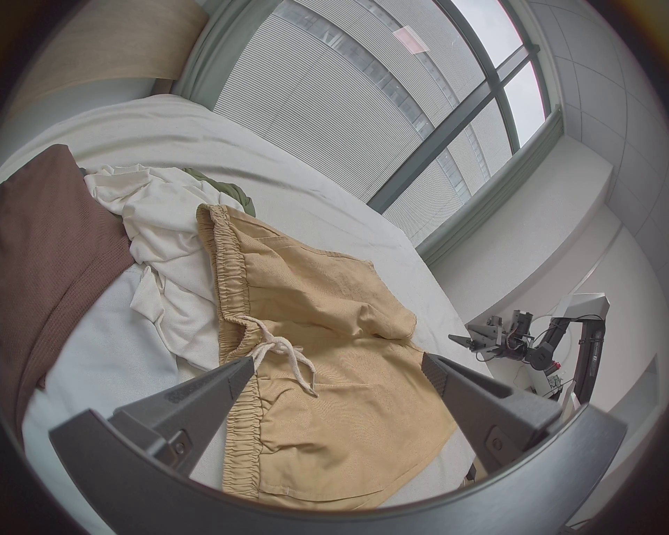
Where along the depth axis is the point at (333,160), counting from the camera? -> ~1141 mm
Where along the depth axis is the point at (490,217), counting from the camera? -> ~1568 mm
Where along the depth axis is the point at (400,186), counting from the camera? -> ~1286 mm
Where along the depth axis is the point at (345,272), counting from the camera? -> ~375 mm
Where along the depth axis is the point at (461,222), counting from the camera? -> ~1560 mm
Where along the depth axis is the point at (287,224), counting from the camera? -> ~399 mm
